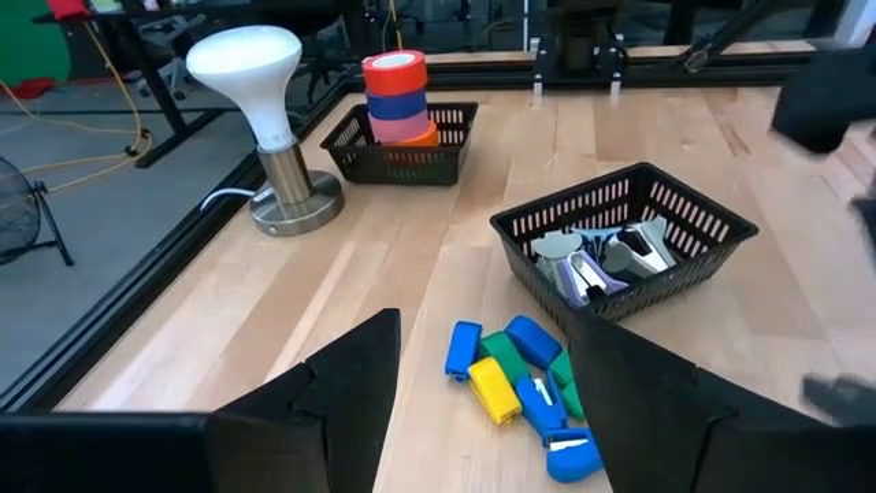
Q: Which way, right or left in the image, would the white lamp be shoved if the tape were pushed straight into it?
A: left
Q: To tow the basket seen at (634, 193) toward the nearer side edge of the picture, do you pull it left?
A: no
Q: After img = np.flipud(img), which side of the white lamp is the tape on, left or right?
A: right
